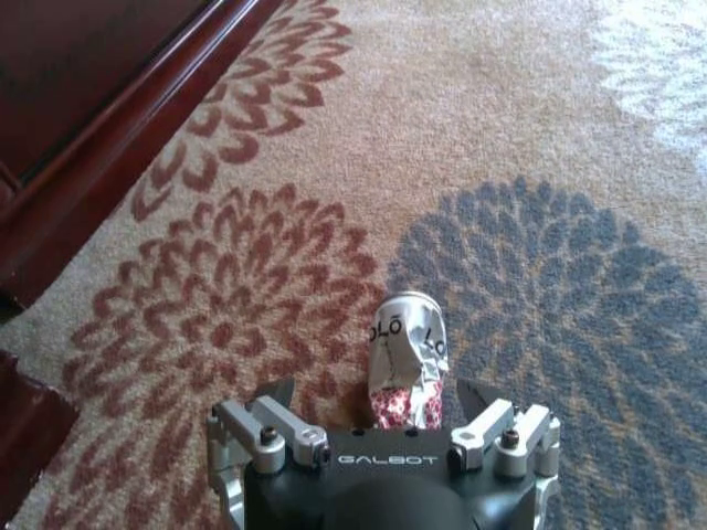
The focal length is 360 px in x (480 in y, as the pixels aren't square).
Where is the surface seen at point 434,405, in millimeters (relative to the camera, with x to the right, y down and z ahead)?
(50, 66, 231)

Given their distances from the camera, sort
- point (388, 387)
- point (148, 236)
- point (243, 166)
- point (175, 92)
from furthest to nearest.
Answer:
point (175, 92)
point (243, 166)
point (148, 236)
point (388, 387)

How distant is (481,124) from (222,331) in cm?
33.3

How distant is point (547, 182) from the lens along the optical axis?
0.362m

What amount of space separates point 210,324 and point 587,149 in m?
0.405

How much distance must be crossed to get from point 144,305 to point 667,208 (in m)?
0.495

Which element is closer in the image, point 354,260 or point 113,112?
point 354,260

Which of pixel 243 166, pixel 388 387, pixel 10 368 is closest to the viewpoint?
pixel 388 387

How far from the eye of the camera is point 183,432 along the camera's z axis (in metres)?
0.275

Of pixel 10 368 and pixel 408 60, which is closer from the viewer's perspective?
pixel 10 368

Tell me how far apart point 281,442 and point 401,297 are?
0.428 feet

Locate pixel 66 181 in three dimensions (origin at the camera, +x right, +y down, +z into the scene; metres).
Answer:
(-0.318, -0.072, 0.391)

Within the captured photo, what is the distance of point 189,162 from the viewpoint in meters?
0.458

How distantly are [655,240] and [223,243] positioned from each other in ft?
1.329

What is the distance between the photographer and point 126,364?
0.314 metres

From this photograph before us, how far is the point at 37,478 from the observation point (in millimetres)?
273

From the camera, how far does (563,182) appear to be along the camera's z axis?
35.9cm

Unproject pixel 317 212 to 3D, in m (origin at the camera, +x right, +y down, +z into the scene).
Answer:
(-0.042, -0.045, 0.382)

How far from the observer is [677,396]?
0.795ft

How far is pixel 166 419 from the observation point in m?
0.282

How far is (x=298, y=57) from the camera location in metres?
0.571

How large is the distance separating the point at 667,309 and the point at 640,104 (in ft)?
0.743

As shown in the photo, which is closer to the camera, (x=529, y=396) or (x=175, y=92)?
(x=529, y=396)
